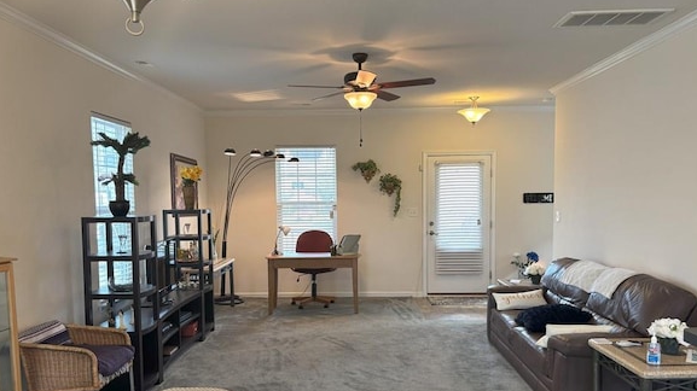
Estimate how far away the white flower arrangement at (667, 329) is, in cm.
295.5
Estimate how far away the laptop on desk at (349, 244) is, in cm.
692.2
